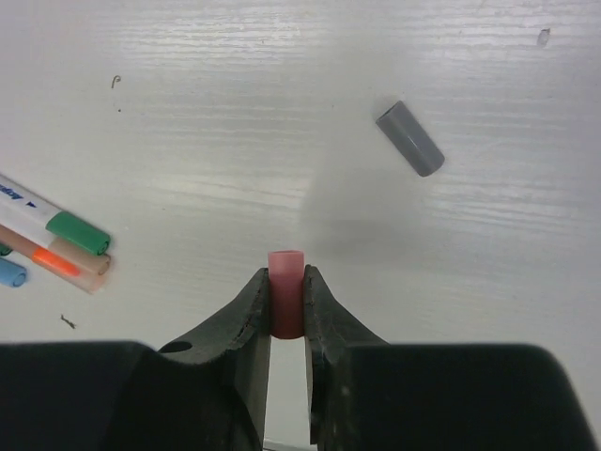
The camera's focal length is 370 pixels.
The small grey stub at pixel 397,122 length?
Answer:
Roughly 3.1cm.
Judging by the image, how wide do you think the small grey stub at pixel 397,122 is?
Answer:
Roughly 1.3cm.
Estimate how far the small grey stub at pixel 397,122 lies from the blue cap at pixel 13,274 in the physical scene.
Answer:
Roughly 23.7cm.
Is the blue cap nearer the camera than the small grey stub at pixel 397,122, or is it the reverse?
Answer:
The small grey stub.
